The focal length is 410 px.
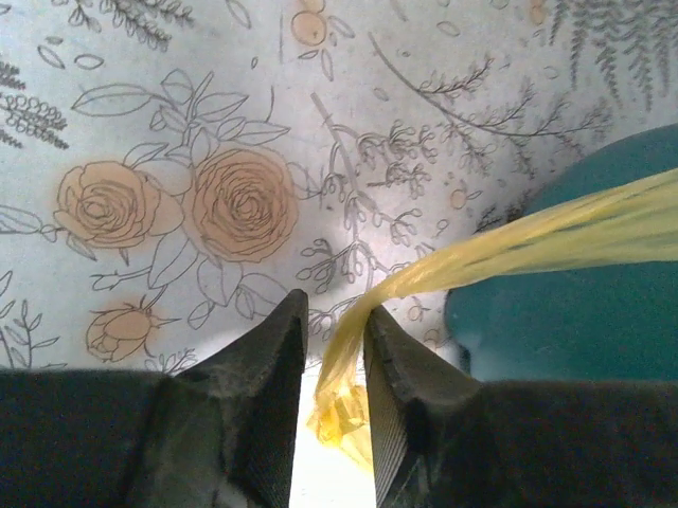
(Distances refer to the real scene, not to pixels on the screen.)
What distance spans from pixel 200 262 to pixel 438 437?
0.108 m

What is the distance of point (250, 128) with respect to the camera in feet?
0.453

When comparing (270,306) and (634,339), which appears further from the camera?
(270,306)

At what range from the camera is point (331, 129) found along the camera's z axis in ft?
0.499

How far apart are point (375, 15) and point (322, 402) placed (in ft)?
0.497

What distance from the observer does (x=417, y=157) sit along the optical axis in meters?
0.173

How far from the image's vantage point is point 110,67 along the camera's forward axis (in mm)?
117

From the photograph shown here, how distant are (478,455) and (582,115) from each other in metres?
0.235

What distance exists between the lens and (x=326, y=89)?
148 millimetres

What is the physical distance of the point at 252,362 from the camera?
3.36 inches

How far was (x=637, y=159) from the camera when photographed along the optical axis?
145 millimetres

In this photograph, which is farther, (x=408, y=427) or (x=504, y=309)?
(x=504, y=309)

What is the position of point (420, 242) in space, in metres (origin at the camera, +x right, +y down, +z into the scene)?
(0.036, -0.008, 0.181)

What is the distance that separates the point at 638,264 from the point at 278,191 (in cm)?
11.7

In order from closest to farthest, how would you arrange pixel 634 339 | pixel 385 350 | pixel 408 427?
1. pixel 408 427
2. pixel 385 350
3. pixel 634 339

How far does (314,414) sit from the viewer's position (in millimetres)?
168

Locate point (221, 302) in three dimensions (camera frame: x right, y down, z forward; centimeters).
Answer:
(-4.1, 1.4, 14.4)

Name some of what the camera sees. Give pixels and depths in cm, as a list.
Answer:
- floral cloth [212,158]: 13.4 cm
